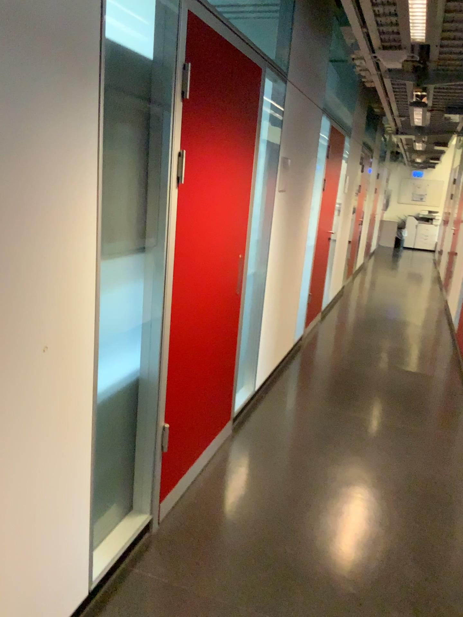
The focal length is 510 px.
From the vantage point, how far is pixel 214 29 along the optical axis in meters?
2.07

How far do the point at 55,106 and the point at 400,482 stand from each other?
8.32ft

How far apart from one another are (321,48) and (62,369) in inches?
140

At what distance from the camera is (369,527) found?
7.86 ft

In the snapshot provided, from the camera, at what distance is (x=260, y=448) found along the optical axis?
304 centimetres

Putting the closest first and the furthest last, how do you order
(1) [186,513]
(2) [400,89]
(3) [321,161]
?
(1) [186,513]
(2) [400,89]
(3) [321,161]

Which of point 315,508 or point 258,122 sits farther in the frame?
point 258,122

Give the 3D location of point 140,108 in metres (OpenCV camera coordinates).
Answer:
(-0.33, -0.70, 1.85)

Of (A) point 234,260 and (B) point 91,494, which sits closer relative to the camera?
(B) point 91,494

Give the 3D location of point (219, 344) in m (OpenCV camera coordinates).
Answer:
(-0.06, 0.23, 2.77)

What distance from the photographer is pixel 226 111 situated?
2.35 metres

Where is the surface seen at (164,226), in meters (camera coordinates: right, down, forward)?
(-0.25, -0.28, 1.94)

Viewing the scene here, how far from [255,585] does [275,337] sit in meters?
2.21

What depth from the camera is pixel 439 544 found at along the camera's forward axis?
7.64ft

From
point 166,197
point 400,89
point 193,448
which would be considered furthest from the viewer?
point 400,89

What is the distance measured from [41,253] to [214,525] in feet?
5.28

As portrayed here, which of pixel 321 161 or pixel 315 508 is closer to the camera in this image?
pixel 315 508

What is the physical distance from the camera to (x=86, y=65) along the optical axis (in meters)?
1.34

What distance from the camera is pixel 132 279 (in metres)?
1.97

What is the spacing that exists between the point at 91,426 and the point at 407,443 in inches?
91.2

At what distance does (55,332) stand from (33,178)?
415 millimetres

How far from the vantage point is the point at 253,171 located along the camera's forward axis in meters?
2.88

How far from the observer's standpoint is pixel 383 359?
16.0 ft
